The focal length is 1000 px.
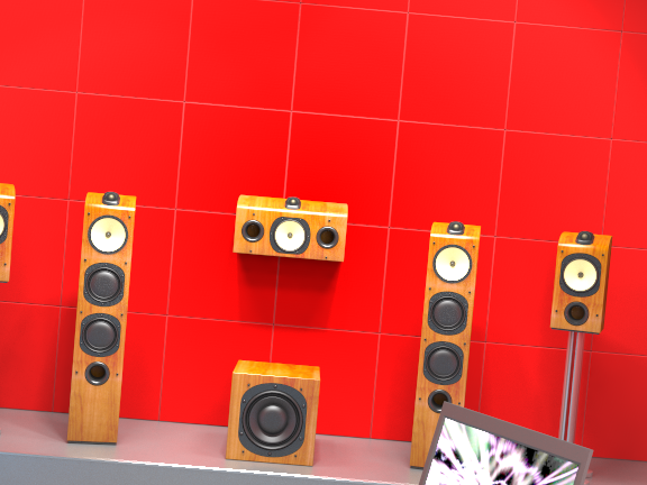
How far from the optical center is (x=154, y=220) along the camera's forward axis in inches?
183

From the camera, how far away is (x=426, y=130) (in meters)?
4.65

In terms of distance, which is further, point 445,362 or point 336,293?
point 336,293

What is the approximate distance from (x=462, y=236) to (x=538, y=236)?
68 cm

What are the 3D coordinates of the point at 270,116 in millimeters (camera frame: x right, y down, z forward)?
(-248, -587, 4636)

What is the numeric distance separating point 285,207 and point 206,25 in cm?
95

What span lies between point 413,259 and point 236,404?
45.1 inches

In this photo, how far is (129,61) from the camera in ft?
15.2

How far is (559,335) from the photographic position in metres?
4.68

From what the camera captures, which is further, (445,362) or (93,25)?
(93,25)

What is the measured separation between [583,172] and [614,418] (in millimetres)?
1170

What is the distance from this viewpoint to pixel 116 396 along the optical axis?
412cm

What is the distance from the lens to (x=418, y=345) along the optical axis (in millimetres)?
4673

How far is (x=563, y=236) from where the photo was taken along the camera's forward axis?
4208mm

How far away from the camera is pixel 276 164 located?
464 cm

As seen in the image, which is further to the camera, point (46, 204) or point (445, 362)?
point (46, 204)

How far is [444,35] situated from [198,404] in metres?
2.07

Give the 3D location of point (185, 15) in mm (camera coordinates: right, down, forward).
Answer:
(-636, -1052, 4620)

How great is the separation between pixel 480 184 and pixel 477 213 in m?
0.14

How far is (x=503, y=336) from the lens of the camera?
4677 mm

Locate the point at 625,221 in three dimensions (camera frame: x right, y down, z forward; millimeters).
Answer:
(1412, -97, 4673)
